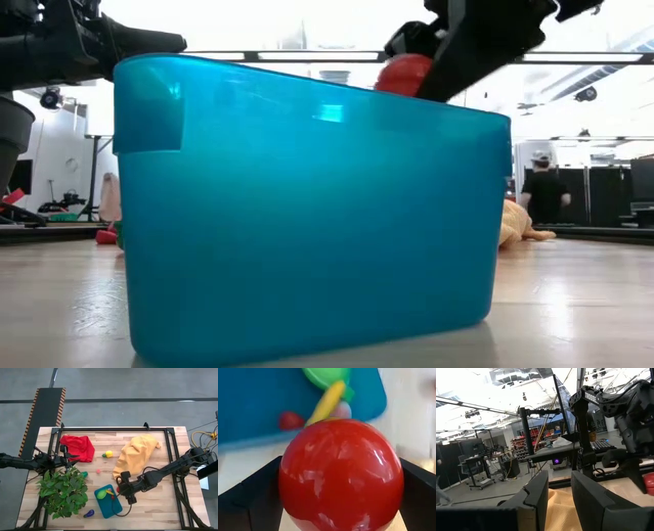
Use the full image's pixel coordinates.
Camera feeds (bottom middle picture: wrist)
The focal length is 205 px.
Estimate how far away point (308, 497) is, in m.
0.075
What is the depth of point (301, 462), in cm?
7.7
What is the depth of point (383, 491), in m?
0.075
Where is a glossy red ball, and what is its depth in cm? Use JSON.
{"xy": [340, 479], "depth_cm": 7.3}
